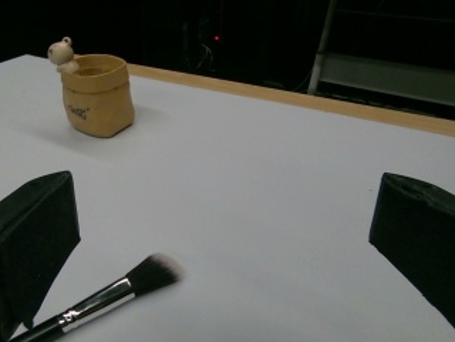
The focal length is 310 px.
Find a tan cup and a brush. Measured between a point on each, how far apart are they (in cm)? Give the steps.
Tan cup: at (97, 96), depth ≈ 33.5 cm
Brush: at (157, 272), depth ≈ 21.0 cm
Gap across the image ≈ 17.0 cm
Depth gap = 33.5 − 21.0 = 12.5 cm
Straight-line distance = √(gap across the image² + depth gap²) = √(17.0² + 12.5²) = 21.1 cm
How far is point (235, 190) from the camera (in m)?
0.288
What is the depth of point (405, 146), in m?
0.344
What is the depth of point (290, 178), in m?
0.301
